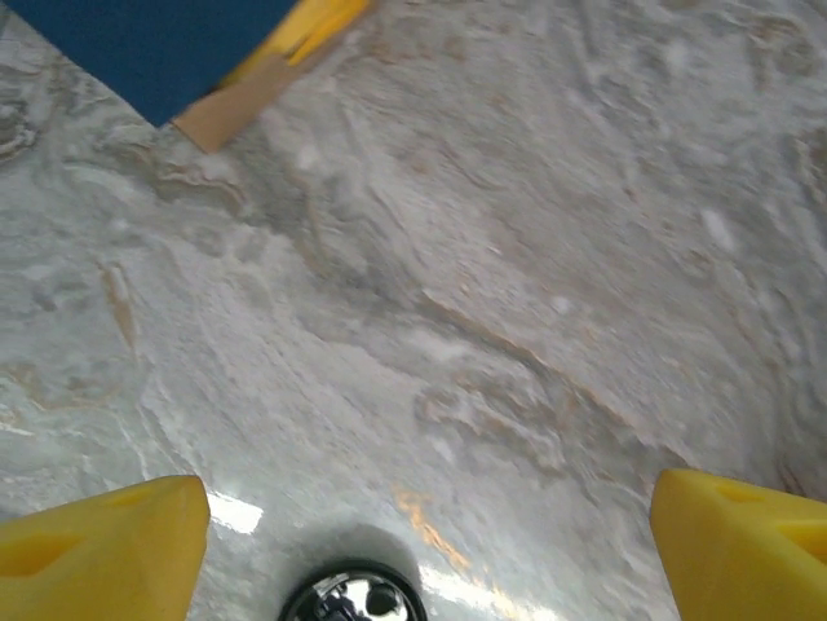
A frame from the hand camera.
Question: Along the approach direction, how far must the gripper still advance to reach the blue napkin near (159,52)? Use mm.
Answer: Looks like 187 mm.

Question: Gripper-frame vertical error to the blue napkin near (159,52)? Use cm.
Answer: It's 8.0 cm up in the gripper's frame.

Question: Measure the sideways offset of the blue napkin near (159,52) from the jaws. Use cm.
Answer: Estimate: 12.2 cm to the left.

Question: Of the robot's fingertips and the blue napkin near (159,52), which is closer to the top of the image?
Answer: The blue napkin near (159,52) is nearer the top of the image than the robot's fingertips.

